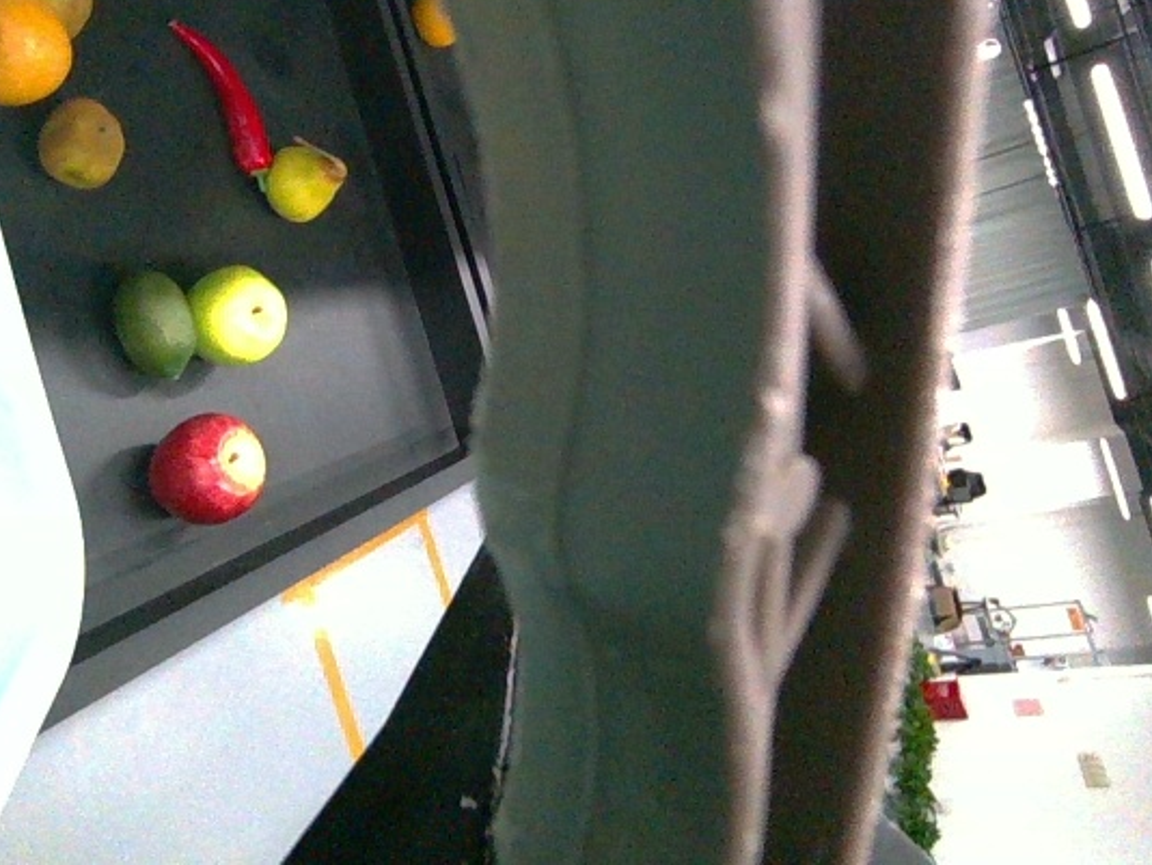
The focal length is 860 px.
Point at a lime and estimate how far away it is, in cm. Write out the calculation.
Pixel: (156, 331)
Edges: (154, 272), (154, 374)
Size in the image = 374 − 272 = 102 px
Real size ≈ 7.3 cm
Depth = focal length × real size / size in the image = 860 × 7.3 / 102 = 61.5 cm
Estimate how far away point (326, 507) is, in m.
0.77
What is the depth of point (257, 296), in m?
0.67
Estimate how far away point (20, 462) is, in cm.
20.5
